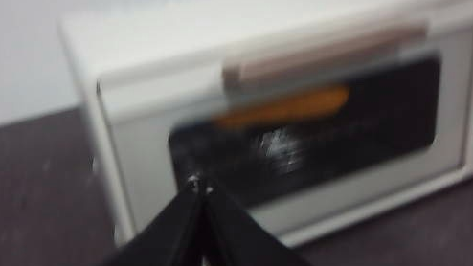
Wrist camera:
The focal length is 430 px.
Q1. Can you tell me how I should move the hand, sideways, vertically and forward or back, to get to the handle at <245, 71>? In inches, please.
A1. 0.9 right, 0.1 up and 5.2 forward

